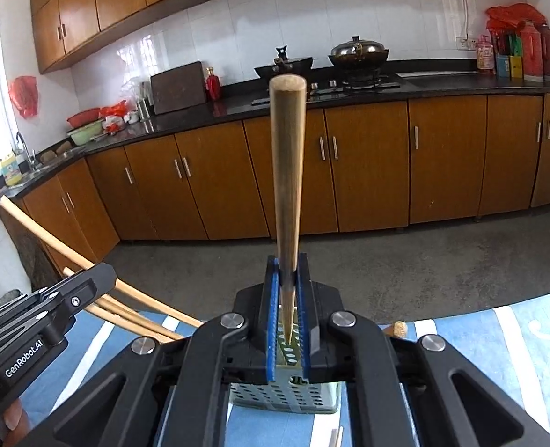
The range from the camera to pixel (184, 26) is 155 centimetres.
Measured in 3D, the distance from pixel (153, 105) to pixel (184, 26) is 62 centimetres.
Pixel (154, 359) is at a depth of 7 centimetres.
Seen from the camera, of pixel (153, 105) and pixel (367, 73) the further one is pixel (153, 105).
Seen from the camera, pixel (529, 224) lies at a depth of 120 centimetres.
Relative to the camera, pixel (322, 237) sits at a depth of 163 centimetres.
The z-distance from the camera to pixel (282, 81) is 6 centimetres.
